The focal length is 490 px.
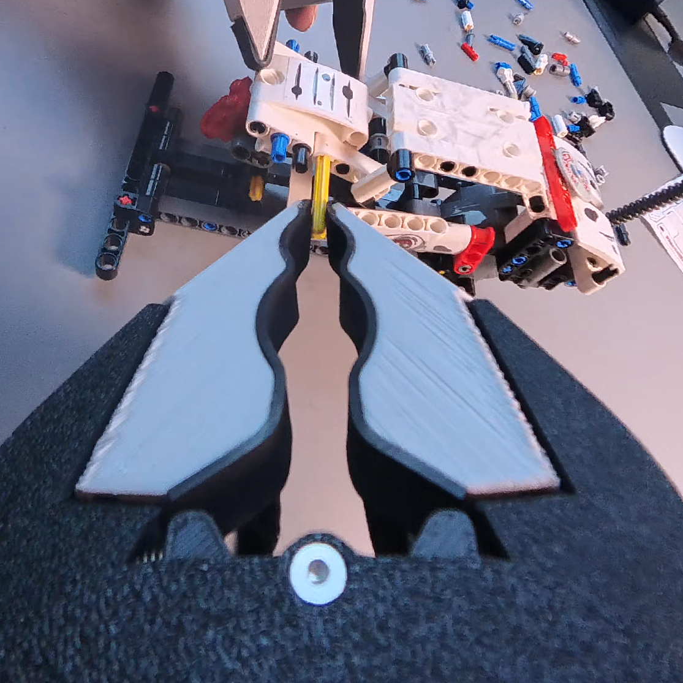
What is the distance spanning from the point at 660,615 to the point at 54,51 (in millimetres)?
259

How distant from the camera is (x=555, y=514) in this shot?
2.65 inches

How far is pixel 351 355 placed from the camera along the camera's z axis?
211 millimetres

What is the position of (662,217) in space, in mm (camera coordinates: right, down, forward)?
(238, -97, 364)

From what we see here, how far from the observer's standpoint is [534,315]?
0.889 feet

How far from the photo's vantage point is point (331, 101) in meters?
0.150

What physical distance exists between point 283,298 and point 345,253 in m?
0.023

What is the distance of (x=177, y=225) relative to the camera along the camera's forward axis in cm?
19.4

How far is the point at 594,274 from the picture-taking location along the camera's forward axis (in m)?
0.187

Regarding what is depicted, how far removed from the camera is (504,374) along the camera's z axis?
0.084 m

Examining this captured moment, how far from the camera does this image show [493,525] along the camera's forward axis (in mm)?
66

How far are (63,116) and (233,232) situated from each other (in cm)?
8.4

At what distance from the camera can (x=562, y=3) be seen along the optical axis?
44.9 centimetres

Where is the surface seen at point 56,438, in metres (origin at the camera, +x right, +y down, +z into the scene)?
(-0.041, 0.013, 0.072)

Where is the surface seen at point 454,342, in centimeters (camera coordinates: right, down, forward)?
(2.0, -0.1, 8.9)

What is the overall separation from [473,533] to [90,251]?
0.165 meters
